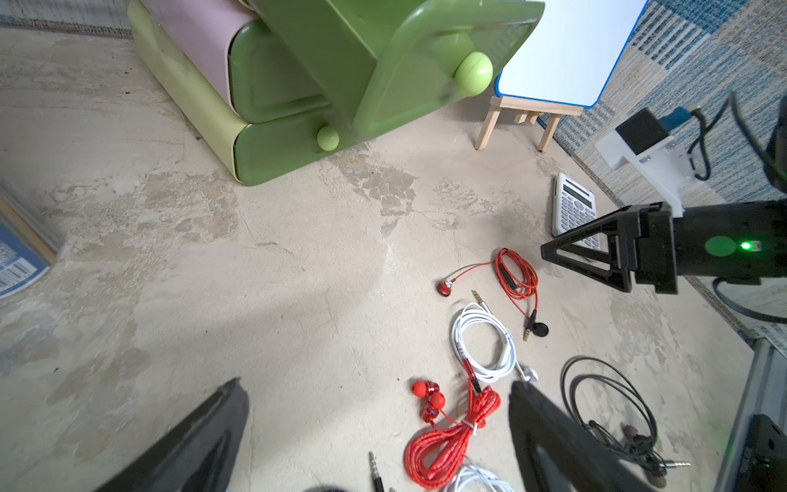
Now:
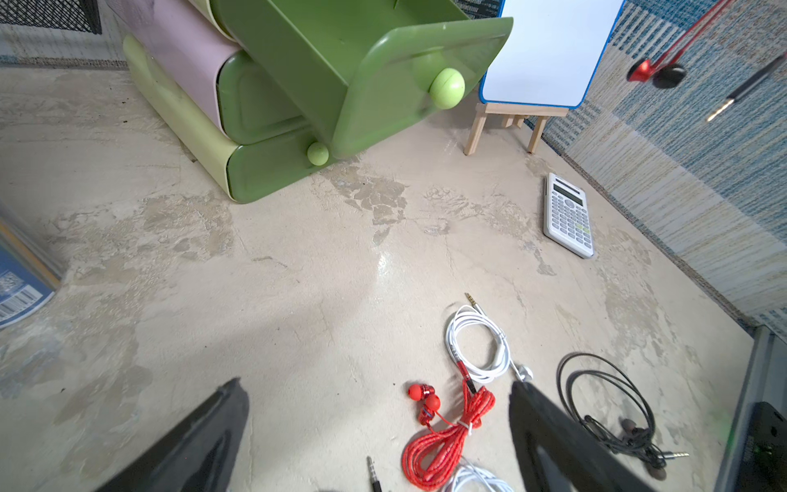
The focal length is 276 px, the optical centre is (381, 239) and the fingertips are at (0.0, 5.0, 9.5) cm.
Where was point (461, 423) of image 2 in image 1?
[465, 422]
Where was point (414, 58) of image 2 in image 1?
[442, 37]
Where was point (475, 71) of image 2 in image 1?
[499, 60]
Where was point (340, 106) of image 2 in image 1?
[366, 82]
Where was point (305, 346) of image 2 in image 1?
[308, 336]
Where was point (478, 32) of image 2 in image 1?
[511, 15]
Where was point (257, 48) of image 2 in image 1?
[276, 17]
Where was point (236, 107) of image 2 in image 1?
[247, 82]
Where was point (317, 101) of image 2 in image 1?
[340, 77]
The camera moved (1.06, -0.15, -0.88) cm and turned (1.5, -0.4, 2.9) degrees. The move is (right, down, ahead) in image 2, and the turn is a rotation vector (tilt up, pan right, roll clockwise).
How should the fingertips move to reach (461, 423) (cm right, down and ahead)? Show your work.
In image 1: (465, 422)
Lens distortion: small
Without the rotation = (465, 422) rotated by (-1.5, 0.4, -2.9) degrees = (478, 428)
Disparity in x = 478 - 461 = 17 px
Pixels from centre = 478 - 381 = 97 px
Depth = (focal length × move right - pixels from centre × move ahead) / disparity = (276 × 1.06 - 97 × (-0.88)) / 17 = (292.56 - (-85.36)) / 17 = 377.92 / 17 = 22.2 cm
Right of the camera ≈ 6.5 cm
Down from the camera ≈ 13.9 cm
Offset = (right, down, depth) - fingertips = (6.5, 13.9, 22.2) - (0.0, 5.0, 9.5) = (6.5, 8.9, 12.7) cm
Between the fingers? no
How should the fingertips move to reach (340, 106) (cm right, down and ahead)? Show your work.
In image 1: (366, 82)
Lens distortion: small
Without the rotation = (366, 82) rotated by (-1.5, 0.4, -2.9) degrees = (361, 92)
Disparity in x = 361 - 340 = 21 px
Pixels from centre = 361 - 381 = -20 px
Depth = (focal length × move right - pixels from centre × move ahead) / disparity = (276 × 1.06 - (-20) × (-0.88)) / 21 = (292.56 - 17.6) / 21 = 274.96 / 21 = 13.1 cm
Right of the camera ≈ -1.9 cm
Down from the camera ≈ -5.9 cm
Offset = (right, down, depth) - fingertips = (-1.9, -5.9, 13.1) - (0.0, 5.0, 9.5) = (-1.9, -10.9, 3.6) cm
Between the fingers? no
